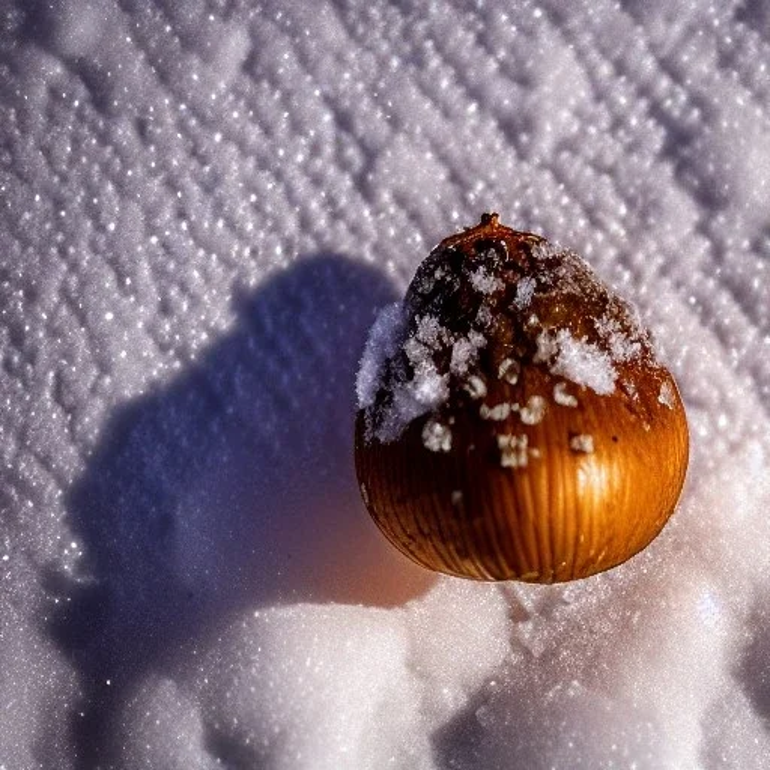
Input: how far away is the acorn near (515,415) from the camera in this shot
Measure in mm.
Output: It's 90mm away.
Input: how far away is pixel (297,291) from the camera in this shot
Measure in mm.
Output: It's 108mm away.
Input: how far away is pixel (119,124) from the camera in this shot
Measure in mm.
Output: It's 110mm away.
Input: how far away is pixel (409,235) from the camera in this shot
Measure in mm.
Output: It's 107mm away.
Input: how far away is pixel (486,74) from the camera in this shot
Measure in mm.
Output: It's 107mm away.
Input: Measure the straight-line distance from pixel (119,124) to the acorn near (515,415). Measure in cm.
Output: Roughly 3.9cm in a straight line.
